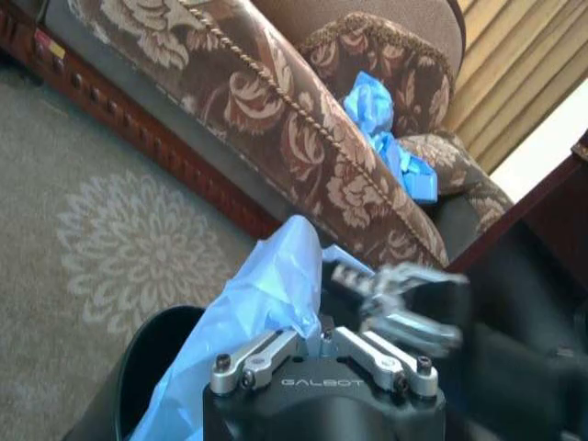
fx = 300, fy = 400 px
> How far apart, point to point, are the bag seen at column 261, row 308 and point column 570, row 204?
About 25.1in
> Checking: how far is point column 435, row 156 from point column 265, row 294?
About 51.2in
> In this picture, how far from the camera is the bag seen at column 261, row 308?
About 7.3in
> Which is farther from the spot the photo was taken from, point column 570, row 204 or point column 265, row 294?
Point column 570, row 204
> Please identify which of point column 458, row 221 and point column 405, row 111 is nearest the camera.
Point column 458, row 221
